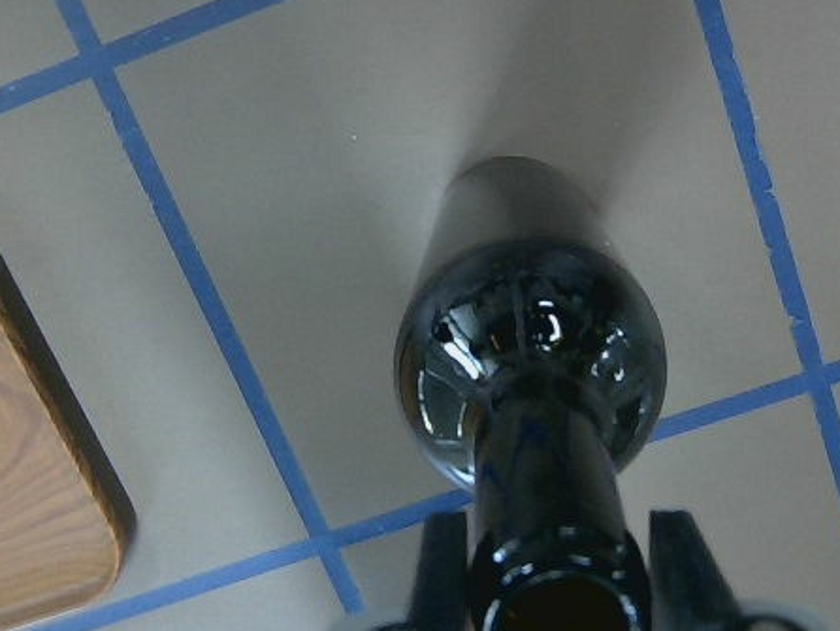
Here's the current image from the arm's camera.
Find the left/right offset of the wooden tray at (8, 533) relative to the tips of the gripper.
Answer: left 244 millimetres
fingertips to the wooden tray at (8, 533), forward component along the tool axis only?
Answer: 244 millimetres
